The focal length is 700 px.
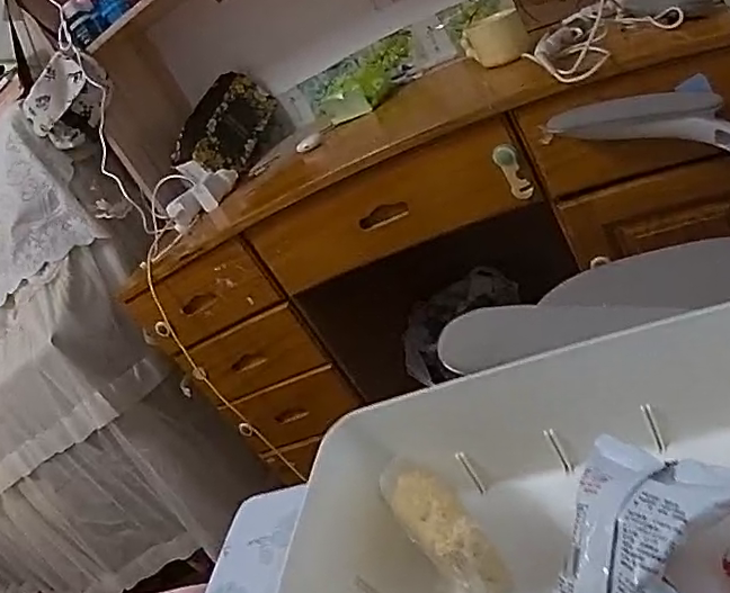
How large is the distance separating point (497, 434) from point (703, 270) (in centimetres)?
52.7

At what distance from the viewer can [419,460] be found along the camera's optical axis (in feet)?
1.374

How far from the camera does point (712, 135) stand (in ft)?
2.595

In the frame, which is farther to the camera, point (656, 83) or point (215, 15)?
point (215, 15)

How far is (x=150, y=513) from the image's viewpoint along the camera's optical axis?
154.6cm

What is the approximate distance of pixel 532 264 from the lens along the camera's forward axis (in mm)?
1505

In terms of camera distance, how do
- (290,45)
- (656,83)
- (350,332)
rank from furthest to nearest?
(290,45)
(350,332)
(656,83)

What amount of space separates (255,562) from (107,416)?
3.259ft

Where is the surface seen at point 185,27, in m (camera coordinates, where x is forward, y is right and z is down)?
(1.549, -0.461, -0.661)

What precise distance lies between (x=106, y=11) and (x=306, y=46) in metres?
0.463

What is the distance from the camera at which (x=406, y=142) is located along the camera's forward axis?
1.006m

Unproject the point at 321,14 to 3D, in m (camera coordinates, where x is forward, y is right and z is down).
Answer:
(1.455, -0.131, -0.632)

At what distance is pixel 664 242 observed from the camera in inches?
38.15

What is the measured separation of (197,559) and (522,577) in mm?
1469

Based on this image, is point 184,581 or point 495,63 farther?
point 184,581

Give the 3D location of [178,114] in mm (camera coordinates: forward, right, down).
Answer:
(1597, -463, -453)

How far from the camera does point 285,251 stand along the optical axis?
1.169m

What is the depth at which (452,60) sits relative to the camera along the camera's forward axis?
4.537 ft

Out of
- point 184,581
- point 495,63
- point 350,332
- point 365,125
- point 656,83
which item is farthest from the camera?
point 184,581

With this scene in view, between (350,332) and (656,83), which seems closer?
(656,83)

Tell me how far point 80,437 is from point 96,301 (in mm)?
302

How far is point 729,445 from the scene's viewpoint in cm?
34.0

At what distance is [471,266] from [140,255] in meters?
0.752
